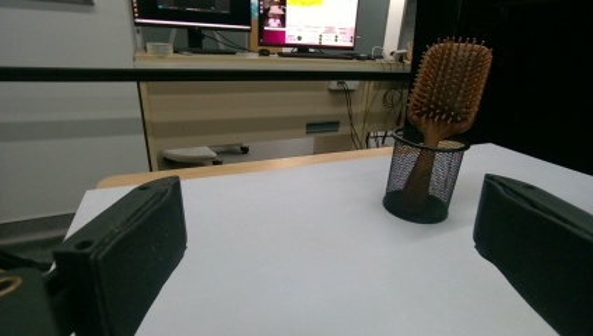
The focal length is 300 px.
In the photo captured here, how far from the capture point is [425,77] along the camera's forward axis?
1.281 feet

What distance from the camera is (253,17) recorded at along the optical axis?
1700 mm

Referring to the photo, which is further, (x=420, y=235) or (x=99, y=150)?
(x=99, y=150)

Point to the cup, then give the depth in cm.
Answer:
(425, 175), 34.9 cm

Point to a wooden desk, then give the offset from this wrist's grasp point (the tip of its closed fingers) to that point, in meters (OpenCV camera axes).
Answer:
[280,98], offset (-0.095, -0.365, 1.451)

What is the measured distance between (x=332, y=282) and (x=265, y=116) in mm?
1365

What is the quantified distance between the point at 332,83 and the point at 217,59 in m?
0.613

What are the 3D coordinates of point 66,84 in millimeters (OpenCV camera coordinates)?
(-876, -317, 1144)

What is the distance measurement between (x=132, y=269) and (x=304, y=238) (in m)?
0.273

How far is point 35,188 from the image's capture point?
48.20 inches

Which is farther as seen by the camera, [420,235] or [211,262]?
[420,235]

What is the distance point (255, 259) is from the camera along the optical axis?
0.961 ft

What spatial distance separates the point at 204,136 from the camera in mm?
1484

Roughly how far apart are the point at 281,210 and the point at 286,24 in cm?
160.7

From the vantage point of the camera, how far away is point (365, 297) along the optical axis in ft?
0.833

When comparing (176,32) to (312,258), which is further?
(176,32)

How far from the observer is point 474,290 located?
26.7 cm

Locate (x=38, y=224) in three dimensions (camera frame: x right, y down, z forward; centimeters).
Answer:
(-109.4, 23.9, 127.4)

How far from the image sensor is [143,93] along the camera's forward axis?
51.00 inches
